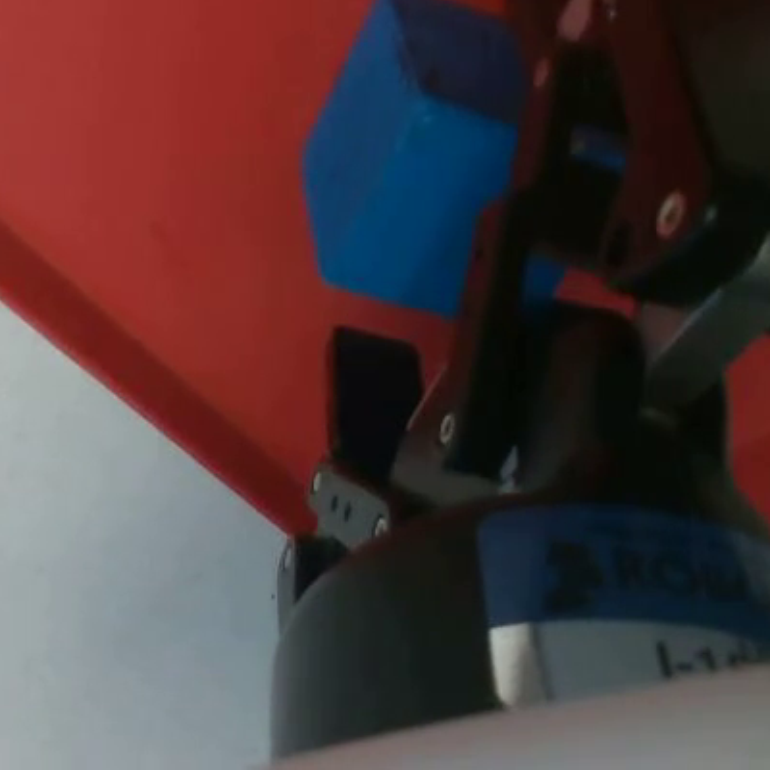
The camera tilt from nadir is 47°.
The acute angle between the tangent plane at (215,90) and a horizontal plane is 1°.
